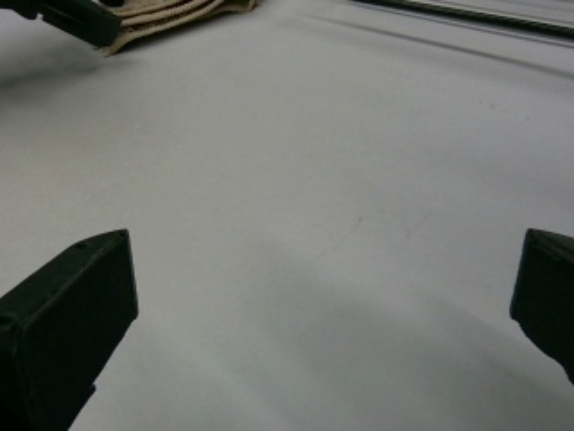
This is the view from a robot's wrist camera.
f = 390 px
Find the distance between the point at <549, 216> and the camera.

approx. 13.4 cm

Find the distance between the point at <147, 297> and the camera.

approx. 14.9 cm

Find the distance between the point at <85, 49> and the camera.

approx. 28.3 cm

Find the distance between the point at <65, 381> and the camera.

approx. 6.4 cm

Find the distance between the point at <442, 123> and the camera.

approx. 16.9 cm

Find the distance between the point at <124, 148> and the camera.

approx. 20.6 cm

